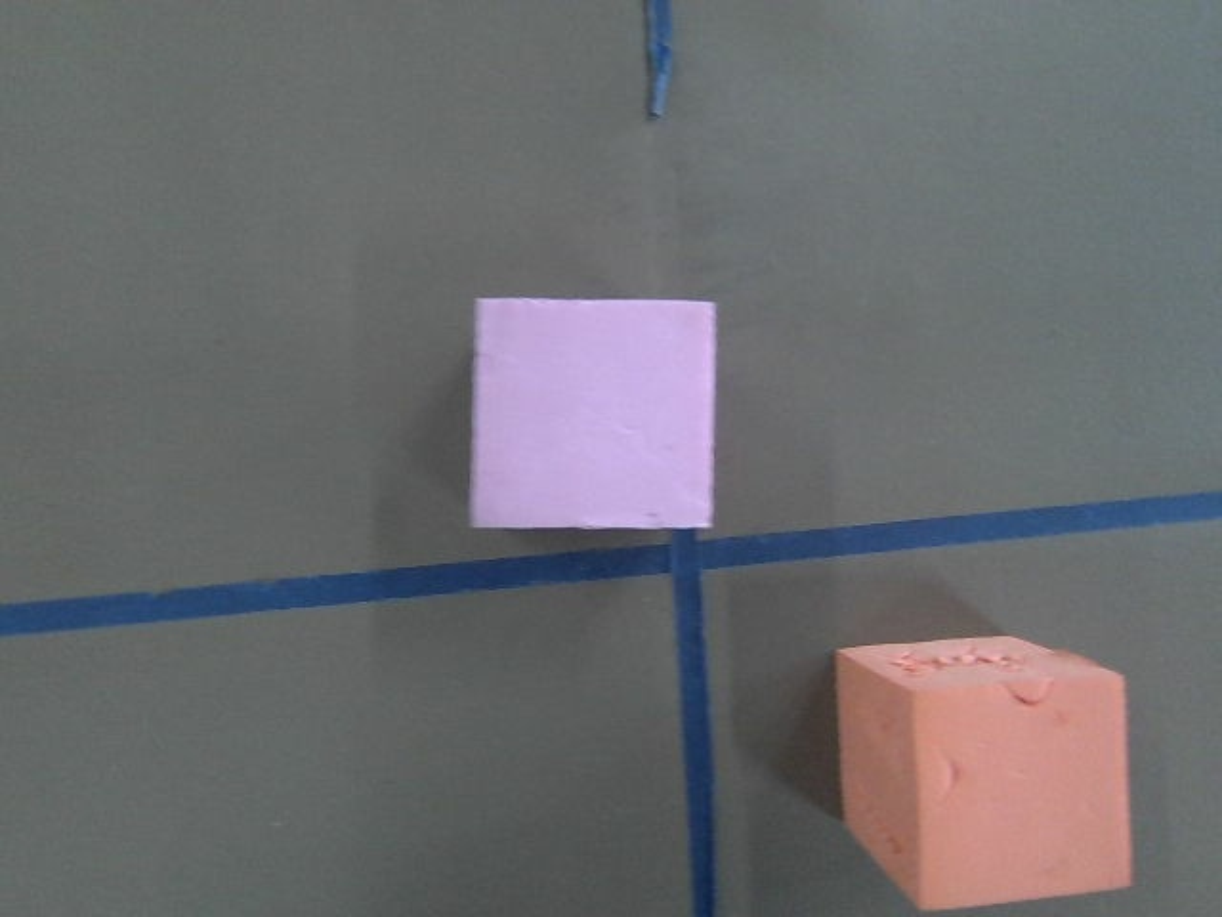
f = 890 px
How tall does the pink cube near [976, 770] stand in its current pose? The pink cube near [976, 770] rises 6.4 centimeters from the table.
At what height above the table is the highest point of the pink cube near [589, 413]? The top of the pink cube near [589, 413] is 6.0 centimeters above the table.
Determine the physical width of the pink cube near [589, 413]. Measured across, the pink cube near [589, 413] comes to 6.2 centimeters.
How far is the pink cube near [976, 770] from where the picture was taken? From the lens, the pink cube near [976, 770] is about 23.8 centimeters away.
